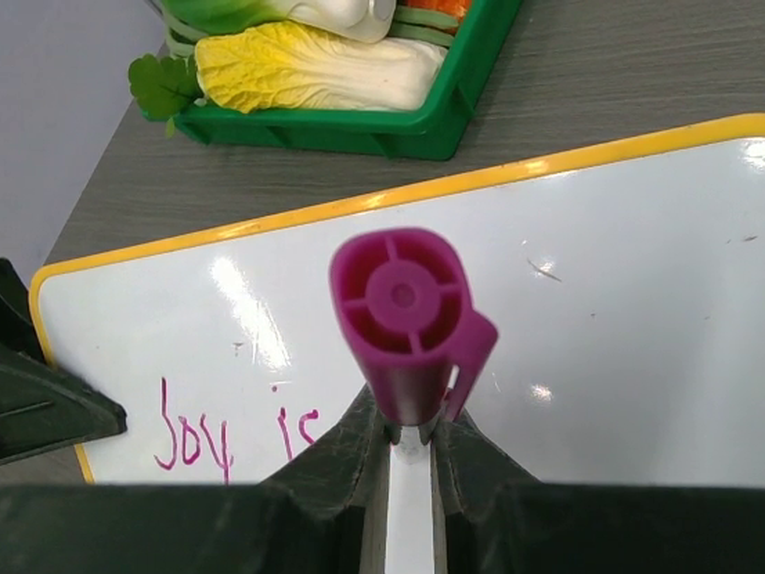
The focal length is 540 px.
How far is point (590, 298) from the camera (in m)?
0.16
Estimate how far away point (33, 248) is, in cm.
66.9
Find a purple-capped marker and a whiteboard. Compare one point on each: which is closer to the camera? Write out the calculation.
Purple-capped marker: at (411, 325), depth ≈ 5.4 cm
Whiteboard: at (657, 293), depth ≈ 15.3 cm
Depths: 5.4 < 15.3
Answer: purple-capped marker
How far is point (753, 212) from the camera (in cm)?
13.8
